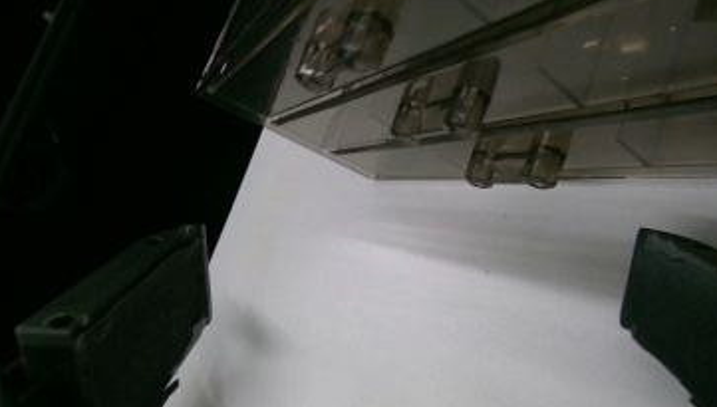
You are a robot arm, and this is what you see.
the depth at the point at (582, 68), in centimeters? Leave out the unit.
9

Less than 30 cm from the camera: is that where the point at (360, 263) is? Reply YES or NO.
YES

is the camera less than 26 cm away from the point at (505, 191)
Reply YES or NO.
YES

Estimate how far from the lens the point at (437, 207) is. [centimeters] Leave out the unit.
19

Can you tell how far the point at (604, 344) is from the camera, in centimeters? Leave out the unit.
11

